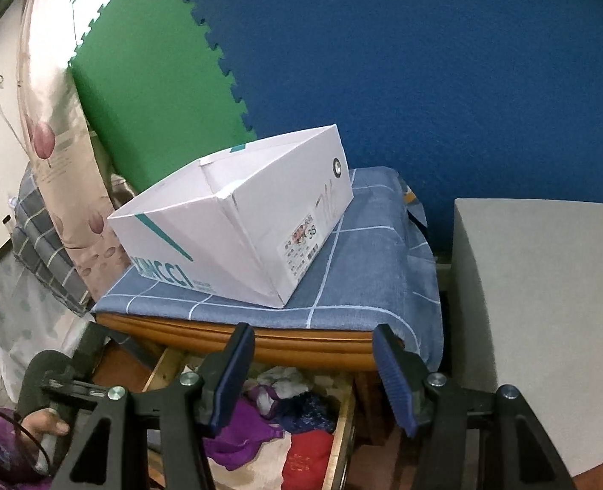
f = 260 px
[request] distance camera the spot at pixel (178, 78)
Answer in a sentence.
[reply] The spot at pixel (178, 78) is at a depth of 51.3 cm.
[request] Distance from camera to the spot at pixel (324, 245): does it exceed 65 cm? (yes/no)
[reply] No
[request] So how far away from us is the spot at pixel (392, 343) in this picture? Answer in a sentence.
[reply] Looking through the camera, the spot at pixel (392, 343) is about 9.7 cm away.
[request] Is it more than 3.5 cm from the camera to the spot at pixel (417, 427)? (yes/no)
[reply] Yes
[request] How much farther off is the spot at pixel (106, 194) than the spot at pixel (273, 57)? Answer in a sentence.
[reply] The additional distance from the camera to the spot at pixel (106, 194), beyond the spot at pixel (273, 57), is 23.7 cm.
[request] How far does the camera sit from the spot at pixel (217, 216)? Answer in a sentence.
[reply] Seen from the camera, the spot at pixel (217, 216) lies at a depth of 19.1 cm.
